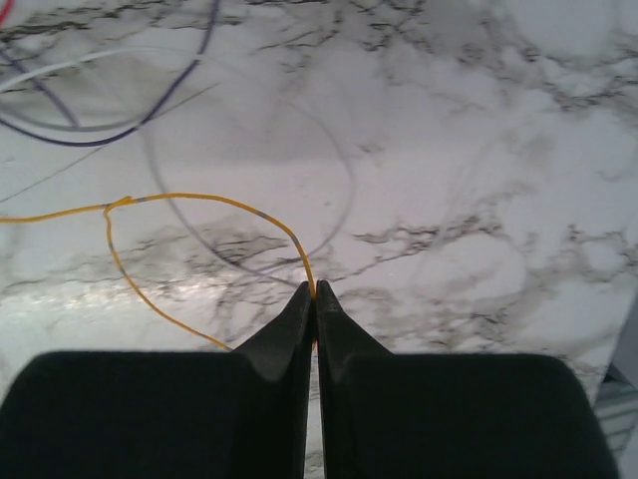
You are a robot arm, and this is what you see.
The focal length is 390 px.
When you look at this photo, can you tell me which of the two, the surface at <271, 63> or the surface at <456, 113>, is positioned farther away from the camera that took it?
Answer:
The surface at <456, 113>
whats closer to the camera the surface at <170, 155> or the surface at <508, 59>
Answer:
The surface at <170, 155>
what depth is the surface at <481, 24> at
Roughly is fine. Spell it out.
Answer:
One hundred ninety-nine millimetres
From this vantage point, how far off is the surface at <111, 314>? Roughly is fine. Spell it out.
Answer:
Two hundred one millimetres
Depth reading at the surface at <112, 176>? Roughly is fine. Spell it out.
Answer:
One hundred seventy-six millimetres
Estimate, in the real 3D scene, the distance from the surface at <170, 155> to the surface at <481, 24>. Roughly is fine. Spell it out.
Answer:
One hundred sixty-nine millimetres
